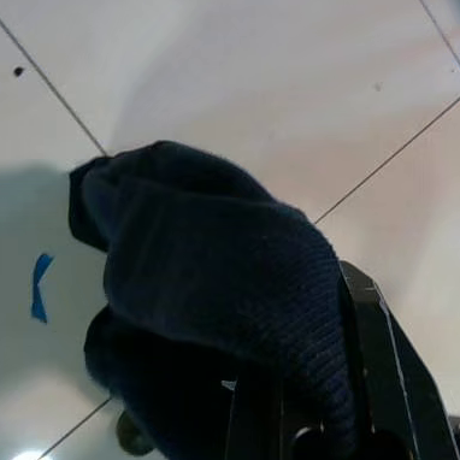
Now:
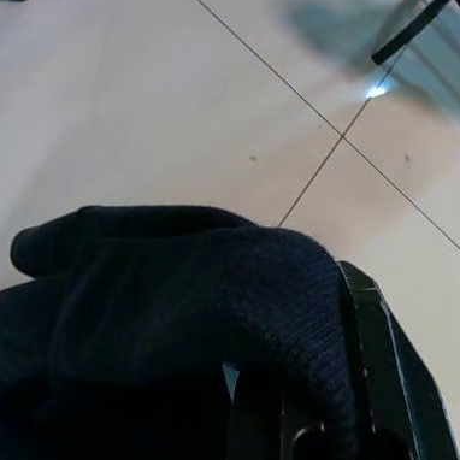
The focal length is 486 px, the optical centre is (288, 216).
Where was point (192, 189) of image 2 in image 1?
[309, 104]
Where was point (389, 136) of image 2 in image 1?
out of view
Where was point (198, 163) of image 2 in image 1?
[321, 79]
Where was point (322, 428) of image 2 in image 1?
on the gripper
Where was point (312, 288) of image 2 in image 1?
on the gripper
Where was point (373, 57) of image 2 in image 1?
out of view
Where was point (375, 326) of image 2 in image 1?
on the gripper
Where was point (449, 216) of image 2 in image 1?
out of view
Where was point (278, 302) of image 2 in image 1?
on the gripper
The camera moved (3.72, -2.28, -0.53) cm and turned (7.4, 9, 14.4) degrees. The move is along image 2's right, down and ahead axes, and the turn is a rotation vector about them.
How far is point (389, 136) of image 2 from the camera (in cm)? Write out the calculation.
In image 1: out of view, so can't triangulate
Estimated depth ~ 102.6 cm
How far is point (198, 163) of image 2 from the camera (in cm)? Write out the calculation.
In image 1: (321, 79)
Lens distortion: small
Without the rotation = (321, 79) rotated by (-7.4, -9, -14.4) degrees = (219, 149)
Parallax in x = 219 - 198 = 21 px
Pixels from centre = 219 - 288 = -69 px
Depth = (focal length * move right - pixels from centre * move ahead) / parallax = (486 * 3.72 - (-69) * (-0.53)) / 21 = (1807.92 - 36.57) / 21 = 1771.35 / 21 = 84.3 cm
